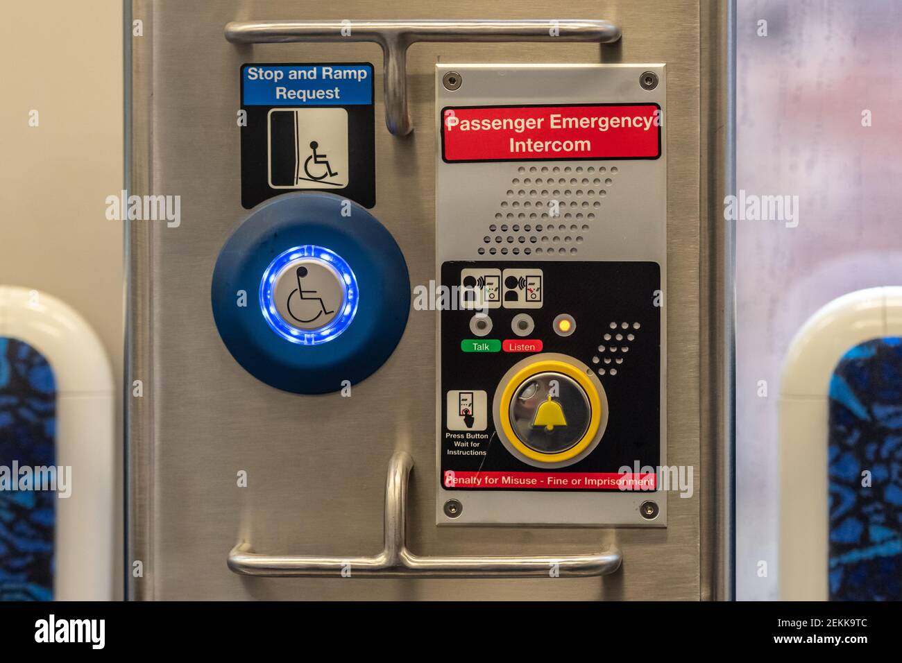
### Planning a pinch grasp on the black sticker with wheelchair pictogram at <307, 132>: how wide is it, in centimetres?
I'd put it at 6.0 centimetres.

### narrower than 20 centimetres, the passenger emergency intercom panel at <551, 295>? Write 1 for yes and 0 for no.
1

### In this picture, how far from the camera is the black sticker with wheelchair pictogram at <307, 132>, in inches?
It's roughly 18.6 inches from the lens.

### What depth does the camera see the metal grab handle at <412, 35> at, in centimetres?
Depth: 45.4 centimetres.

